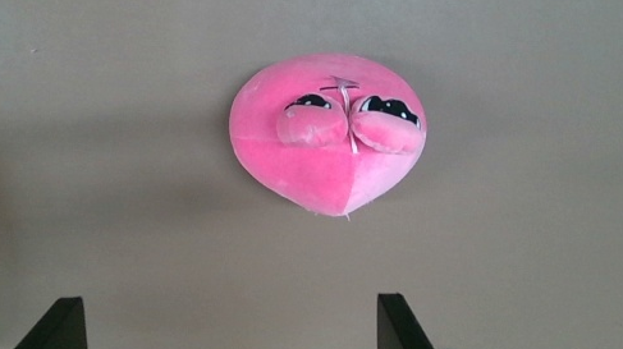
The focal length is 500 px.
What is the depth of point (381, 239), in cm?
56.6
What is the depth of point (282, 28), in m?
0.532
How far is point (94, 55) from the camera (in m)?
0.541
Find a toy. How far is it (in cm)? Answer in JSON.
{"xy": [329, 127], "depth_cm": 35.1}
